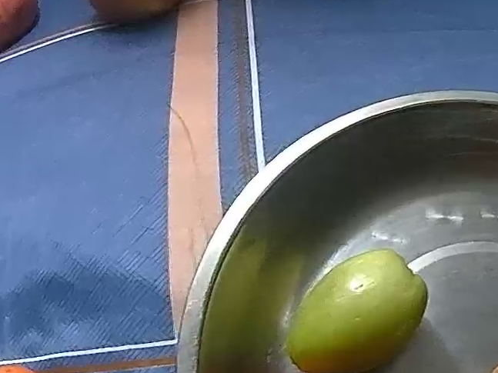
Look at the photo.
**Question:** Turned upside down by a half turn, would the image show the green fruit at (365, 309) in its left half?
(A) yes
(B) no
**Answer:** (A)

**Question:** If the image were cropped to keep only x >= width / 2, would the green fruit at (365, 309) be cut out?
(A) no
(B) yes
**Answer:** (A)

